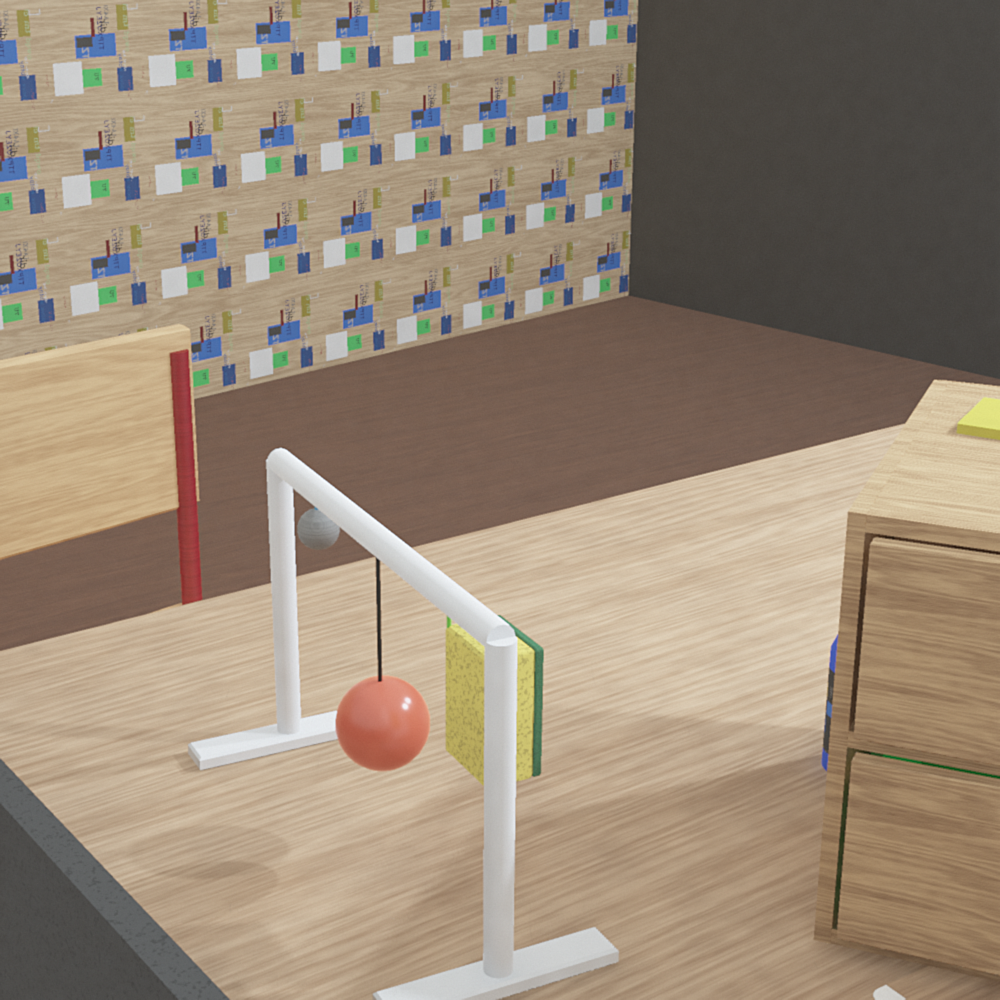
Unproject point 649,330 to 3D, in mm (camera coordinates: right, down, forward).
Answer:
(485, -549, 5690)

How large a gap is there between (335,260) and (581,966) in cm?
420.3

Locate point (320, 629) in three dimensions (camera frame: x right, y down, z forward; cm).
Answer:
(-16.7, 12.0, 162.9)

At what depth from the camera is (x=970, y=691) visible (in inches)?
41.49

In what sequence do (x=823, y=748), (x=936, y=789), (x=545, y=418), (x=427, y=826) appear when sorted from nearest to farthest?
(x=936, y=789), (x=427, y=826), (x=823, y=748), (x=545, y=418)

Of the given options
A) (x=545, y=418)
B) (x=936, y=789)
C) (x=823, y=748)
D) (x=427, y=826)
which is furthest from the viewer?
(x=545, y=418)

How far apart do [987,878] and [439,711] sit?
1.725 ft

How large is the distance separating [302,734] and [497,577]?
1.289 feet

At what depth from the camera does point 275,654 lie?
4.551 ft

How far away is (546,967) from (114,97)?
379.0 cm

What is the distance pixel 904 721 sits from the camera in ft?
3.532

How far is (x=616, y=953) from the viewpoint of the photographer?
113.3 cm

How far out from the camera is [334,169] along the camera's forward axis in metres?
5.081

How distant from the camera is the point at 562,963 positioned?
111.7cm

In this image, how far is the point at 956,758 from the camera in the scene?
1084 mm

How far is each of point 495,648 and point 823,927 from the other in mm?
320

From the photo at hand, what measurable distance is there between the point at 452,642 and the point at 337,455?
3.406 m

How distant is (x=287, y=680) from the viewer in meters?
1.390

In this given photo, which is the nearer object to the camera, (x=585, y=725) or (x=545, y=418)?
(x=585, y=725)

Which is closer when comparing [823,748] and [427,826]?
[427,826]

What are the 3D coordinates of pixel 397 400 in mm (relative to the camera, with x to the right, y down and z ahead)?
(-288, -279, 4930)

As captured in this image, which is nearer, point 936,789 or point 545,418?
point 936,789

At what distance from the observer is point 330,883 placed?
1224 mm
